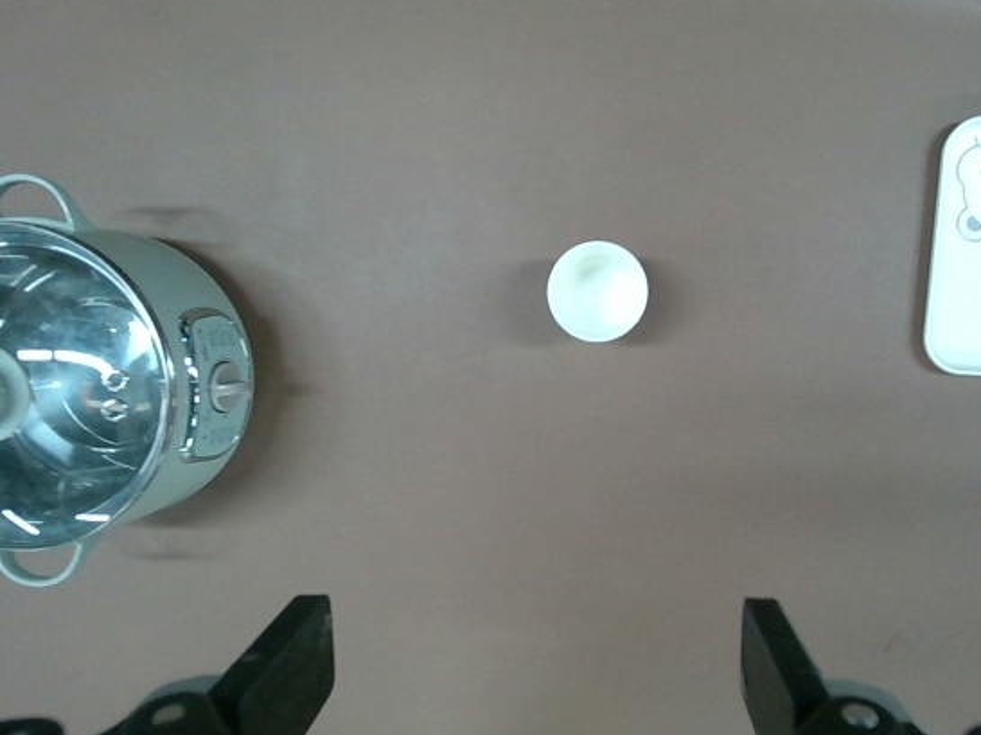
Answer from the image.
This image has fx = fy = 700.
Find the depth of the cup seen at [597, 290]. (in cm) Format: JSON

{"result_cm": 56.8}

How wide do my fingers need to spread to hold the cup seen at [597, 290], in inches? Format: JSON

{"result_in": 3.1}

